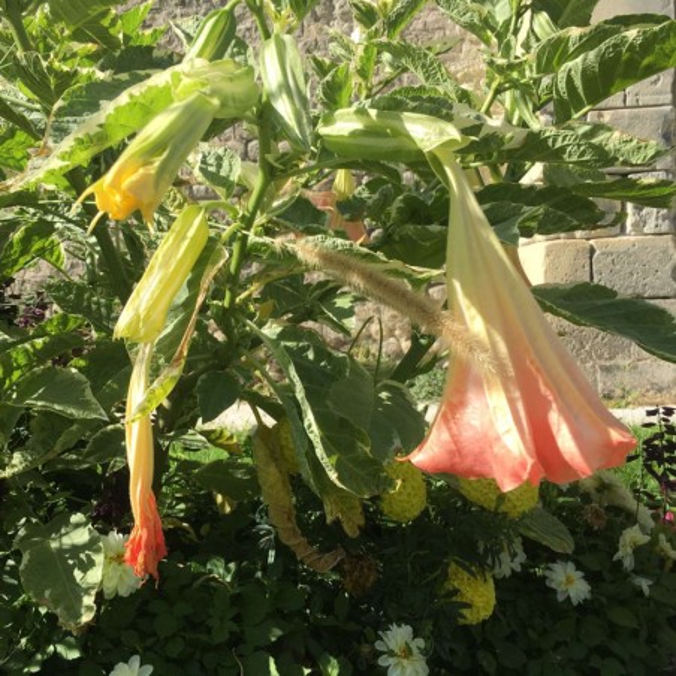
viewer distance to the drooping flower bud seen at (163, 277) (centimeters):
113.8
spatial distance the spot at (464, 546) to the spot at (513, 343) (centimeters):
62.6
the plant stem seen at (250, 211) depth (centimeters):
133.5
